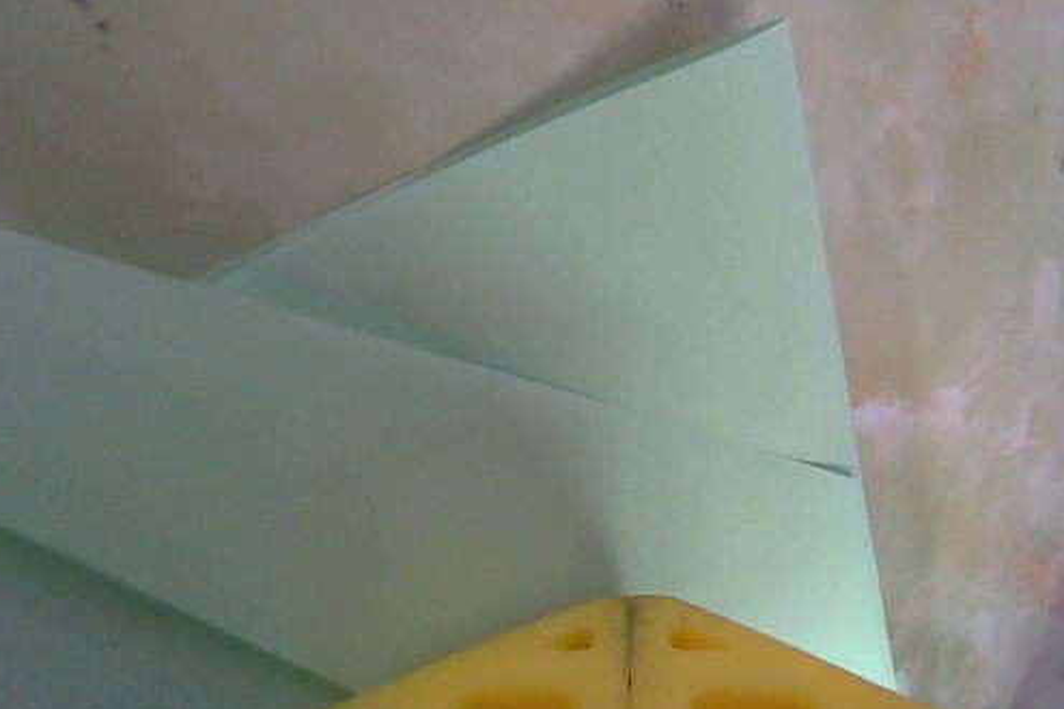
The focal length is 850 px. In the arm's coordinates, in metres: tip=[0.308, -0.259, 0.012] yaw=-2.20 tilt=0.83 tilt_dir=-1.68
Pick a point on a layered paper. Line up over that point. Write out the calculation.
Layered paper: pixel (580, 348)
Where the gripper would land: (630, 587)
Error right in the picture: about -0.008 m
Error up in the picture: about 0.029 m
Picture right, in the arm's axes = (cos(yaw), sin(yaw)) = (cos(-2.20), sin(-2.20)) = (-0.589, -0.808)
Picture up, in the arm's axes = (-sin(yaw), cos(yaw)) = (0.808, -0.589)
Move = error right * picture right + error up * picture up = -0.008 * (-0.589, -0.808) + 0.029 * (0.808, -0.589) = (0.028, -0.011) m
Goal = tip + move = (0.308, -0.259) + (0.028, -0.011) = (0.336, -0.270) m
Length of the move = sqrt(0.028^2 + (-0.011)^2) = 0.030 m
Lined up to begin with (within 0.02 m)? 0.030 >= 0.02, so no
